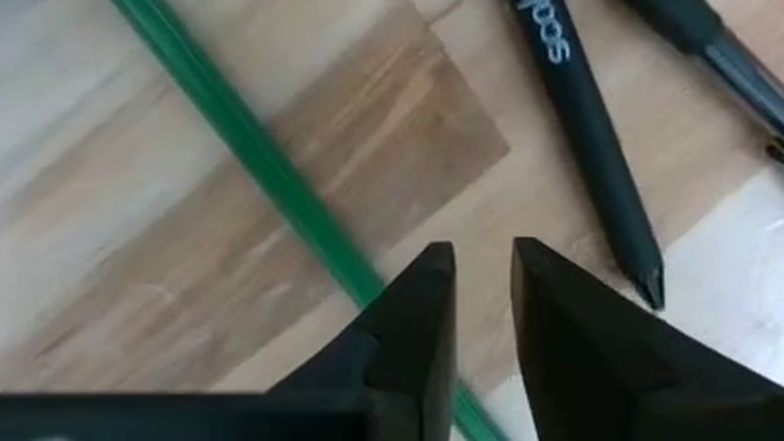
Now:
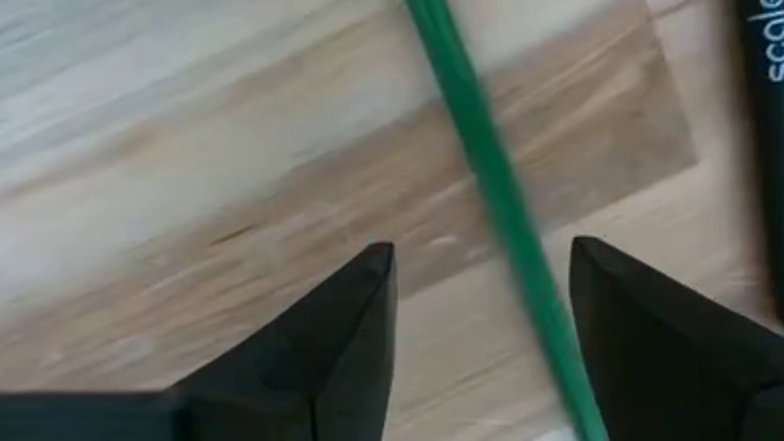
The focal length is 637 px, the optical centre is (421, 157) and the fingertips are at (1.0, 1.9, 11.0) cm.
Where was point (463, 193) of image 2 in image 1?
[283, 239]
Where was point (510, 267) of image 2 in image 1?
[351, 298]
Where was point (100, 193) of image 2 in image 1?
out of view
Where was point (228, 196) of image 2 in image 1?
[37, 307]
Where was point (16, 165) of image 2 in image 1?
out of view
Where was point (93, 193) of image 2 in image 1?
out of view
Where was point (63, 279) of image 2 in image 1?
out of view
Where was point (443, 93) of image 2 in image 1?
[233, 150]
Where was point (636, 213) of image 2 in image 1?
[466, 212]
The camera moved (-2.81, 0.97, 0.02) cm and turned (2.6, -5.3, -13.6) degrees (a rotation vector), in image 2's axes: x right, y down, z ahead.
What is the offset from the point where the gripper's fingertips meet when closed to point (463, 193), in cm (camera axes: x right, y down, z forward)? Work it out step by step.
In image 1: (283, 239)
Lens distortion: small
Corrected for the turn = (283, 239) rotated by (-2.6, 5.3, 13.6) degrees = (324, 239)
Disparity in x = 324 - 463 = -139 px
Pixels from centre = 324 - 421 = -97 px
Depth = (focal length * move right - pixels from centre * move ahead) / disparity = (637 * (-2.81) - (-97) * 0.02) / (-139) = (-1789.97 - (-1.94)) / (-139) = -1788.03 / (-139) = 12.9 cm
Right of the camera = (x - centre x) * depth / focal length = (463 - 421) * 12.9 / 637 = 0.9 cm
Down from the camera = (y - centre y) * depth / focal length = (193 - 157) * 12.9 / 637 = 0.7 cm
Offset = (right, down, depth) - fingertips = (0.9, 0.7, 12.9) - (1.0, 1.9, 11.0) = (-0.1, -1.2, 1.9) cm
Between the fingers? no
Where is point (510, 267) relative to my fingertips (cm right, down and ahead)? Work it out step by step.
In image 1: (351, 298)
Lens distortion: small
Corrected for the turn = (351, 298) rotated by (-2.6, 5.3, 13.6) degrees = (375, 313)
Disparity in x = 375 - 510 = -135 px
Pixels from centre = 375 - 421 = -46 px
Depth = (focal length * move right - pixels from centre * move ahead) / disparity = (637 * (-2.81) - (-46) * 0.02) / (-135) = (-1789.97 - (-0.92)) / (-135) = -1789.05 / (-135) = 13.3 cm
Right of the camera = (x - centre x) * depth / focal length = (510 - 421) * 13.3 / 637 = 1.9 cm
Down from the camera = (y - centre y) * depth / focal length = (267 - 157) * 13.3 / 637 = 2.3 cm
Offset = (right, down, depth) - fingertips = (1.9, 2.3, 13.3) - (1.0, 1.9, 11.0) = (0.9, 0.4, 2.3) cm
Between the fingers? no
